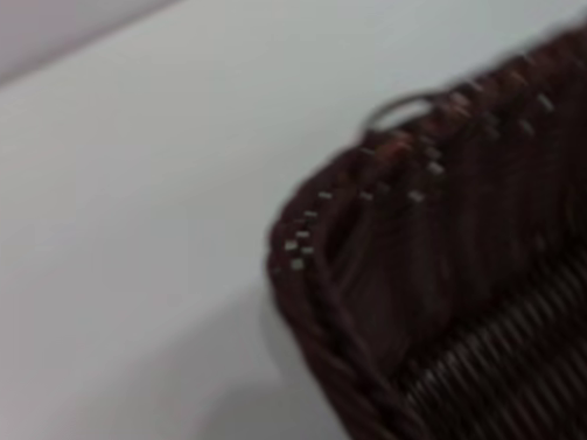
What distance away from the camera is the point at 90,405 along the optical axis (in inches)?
12.86

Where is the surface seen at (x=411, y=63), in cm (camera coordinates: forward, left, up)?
(40.8, -6.8, 9.0)

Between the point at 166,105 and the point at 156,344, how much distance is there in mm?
147

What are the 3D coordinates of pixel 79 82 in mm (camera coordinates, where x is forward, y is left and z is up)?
(433, 130, 84)

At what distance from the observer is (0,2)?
40.3 centimetres

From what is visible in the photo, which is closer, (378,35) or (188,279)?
(188,279)

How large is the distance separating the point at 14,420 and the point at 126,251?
94 millimetres

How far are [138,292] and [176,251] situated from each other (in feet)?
0.09

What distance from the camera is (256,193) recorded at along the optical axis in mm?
370

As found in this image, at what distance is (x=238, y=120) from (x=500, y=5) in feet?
0.56

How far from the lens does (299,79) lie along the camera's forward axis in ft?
1.35

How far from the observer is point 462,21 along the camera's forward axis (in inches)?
16.54

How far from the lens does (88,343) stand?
1.124 ft

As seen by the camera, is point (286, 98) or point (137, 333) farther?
point (286, 98)

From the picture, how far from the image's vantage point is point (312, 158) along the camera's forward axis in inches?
15.01

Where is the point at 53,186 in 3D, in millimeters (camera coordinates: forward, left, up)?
(390, 131, 19)

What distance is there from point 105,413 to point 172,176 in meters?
0.13

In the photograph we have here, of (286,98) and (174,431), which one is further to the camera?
(286,98)

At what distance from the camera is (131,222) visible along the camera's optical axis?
1.206 ft

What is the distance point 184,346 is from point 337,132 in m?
0.14

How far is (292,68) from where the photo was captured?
0.42 metres
